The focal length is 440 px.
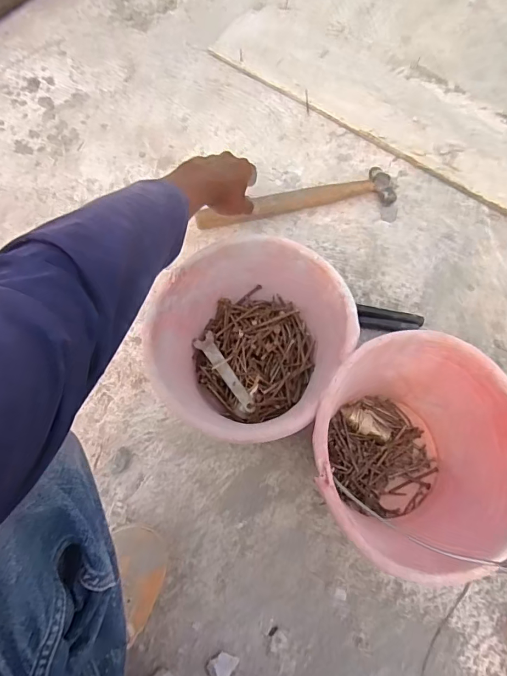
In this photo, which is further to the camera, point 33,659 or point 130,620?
point 130,620

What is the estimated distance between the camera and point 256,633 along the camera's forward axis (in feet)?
1.78

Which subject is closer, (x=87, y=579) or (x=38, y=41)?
(x=87, y=579)

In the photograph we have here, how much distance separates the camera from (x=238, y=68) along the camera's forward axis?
0.85m

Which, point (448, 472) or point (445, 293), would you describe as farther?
point (445, 293)

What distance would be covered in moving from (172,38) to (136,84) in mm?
136

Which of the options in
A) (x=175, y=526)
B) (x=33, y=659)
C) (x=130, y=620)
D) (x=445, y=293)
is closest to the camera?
(x=33, y=659)

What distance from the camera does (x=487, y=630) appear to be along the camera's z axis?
1.791ft

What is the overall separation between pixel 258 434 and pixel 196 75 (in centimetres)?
71.5

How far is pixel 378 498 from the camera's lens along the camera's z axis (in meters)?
0.58

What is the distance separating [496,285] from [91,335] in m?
0.65

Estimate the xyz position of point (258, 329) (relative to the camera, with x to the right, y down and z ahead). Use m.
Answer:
(0.006, -0.012, 0.608)

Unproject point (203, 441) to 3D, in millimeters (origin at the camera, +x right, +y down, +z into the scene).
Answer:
(-71, 146, 621)

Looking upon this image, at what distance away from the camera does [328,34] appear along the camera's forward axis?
852 mm

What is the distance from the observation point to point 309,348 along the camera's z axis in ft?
2.01

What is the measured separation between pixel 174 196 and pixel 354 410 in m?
0.37

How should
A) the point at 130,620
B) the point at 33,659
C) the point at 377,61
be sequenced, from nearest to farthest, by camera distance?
1. the point at 33,659
2. the point at 130,620
3. the point at 377,61

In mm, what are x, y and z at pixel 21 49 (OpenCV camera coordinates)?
(-450, -559, 855)

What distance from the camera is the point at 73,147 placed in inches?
30.65

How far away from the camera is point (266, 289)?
24.82 inches

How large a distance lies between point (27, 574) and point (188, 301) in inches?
15.18

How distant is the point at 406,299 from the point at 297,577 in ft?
1.40

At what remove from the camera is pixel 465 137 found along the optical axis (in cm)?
77.4
